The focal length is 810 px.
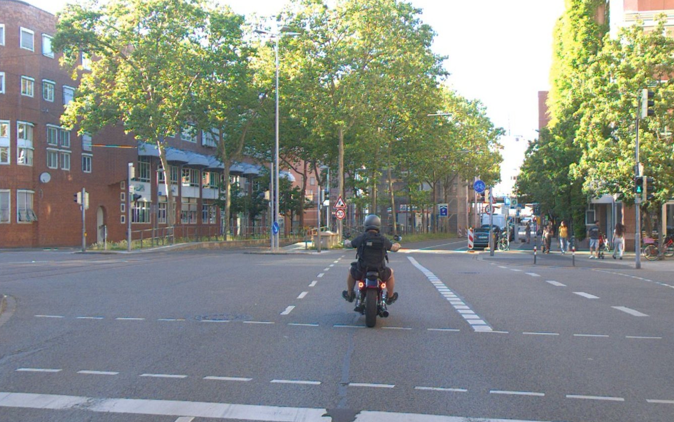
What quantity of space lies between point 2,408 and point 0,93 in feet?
196

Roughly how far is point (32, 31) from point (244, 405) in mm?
62981

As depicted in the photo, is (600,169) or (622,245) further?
(622,245)

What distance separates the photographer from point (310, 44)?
55342 millimetres

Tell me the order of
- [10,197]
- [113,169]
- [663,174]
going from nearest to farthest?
[663,174] → [10,197] → [113,169]

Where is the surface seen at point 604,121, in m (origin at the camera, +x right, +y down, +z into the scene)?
(13.79, -4.39, 40.94)

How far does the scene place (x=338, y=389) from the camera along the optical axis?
757 centimetres

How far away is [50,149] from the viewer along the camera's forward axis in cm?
6569

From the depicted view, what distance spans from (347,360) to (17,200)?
58.3 metres

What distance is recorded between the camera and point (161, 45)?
49763mm

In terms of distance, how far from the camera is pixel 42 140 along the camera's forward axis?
213 feet

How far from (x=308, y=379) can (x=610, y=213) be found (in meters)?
46.0

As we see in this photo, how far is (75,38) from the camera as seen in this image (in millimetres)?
49524

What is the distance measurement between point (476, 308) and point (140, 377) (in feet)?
24.7

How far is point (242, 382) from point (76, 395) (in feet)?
4.84

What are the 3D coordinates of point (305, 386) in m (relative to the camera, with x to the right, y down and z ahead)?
(-0.30, 1.56, 7.64)

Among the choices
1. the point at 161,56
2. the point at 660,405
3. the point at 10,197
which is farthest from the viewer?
the point at 10,197

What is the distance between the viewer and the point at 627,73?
37.8 metres

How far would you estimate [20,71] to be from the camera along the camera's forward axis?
205ft

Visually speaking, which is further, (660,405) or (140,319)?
(140,319)

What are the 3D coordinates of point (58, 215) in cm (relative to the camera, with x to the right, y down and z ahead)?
(-2226, 37, 6687)

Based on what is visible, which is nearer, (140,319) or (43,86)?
(140,319)

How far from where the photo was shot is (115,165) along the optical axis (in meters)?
74.6
